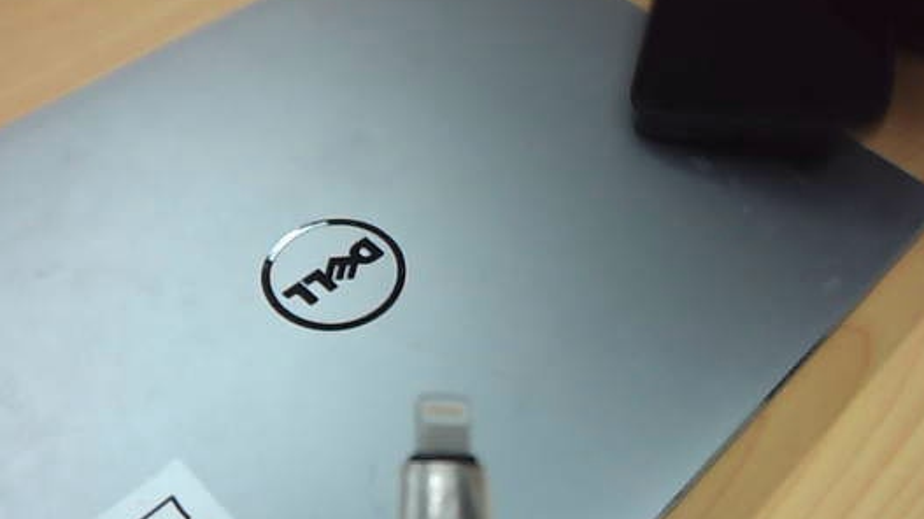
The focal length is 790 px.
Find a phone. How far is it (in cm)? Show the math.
Pixel: (751, 58)
Opposite edges: (642, 47), (891, 47)
Span in pixels = 891 - 642 = 249 px
Physical span ~ 8.5 cm
Distance from the camera = focal length * physical span / span in pixels = 790 * 8.5 / 249 = 27.0 cm
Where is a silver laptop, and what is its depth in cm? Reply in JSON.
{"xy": [381, 190], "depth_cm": 24.5}
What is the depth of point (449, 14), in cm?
29.0
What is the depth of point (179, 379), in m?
0.207
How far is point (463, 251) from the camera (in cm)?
23.5
